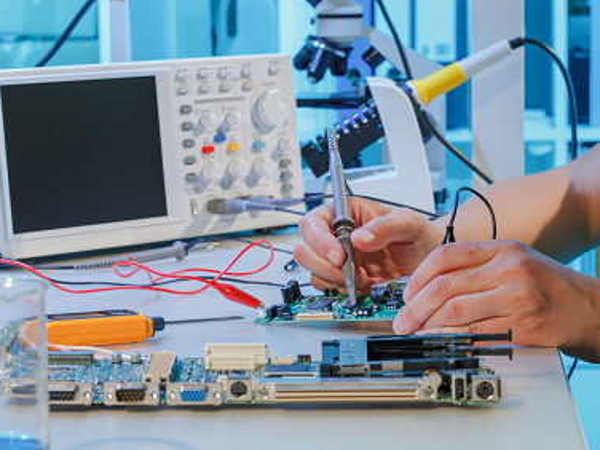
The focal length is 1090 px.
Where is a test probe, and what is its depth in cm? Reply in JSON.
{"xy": [342, 214], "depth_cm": 76.7}
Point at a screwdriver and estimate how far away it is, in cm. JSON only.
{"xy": [109, 327], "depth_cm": 65.9}
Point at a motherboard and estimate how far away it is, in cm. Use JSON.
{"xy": [268, 372], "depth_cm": 57.0}
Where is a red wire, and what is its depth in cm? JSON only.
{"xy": [152, 273], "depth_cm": 86.1}
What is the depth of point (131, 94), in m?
0.939
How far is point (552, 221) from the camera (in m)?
0.882
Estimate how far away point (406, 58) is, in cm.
114.4
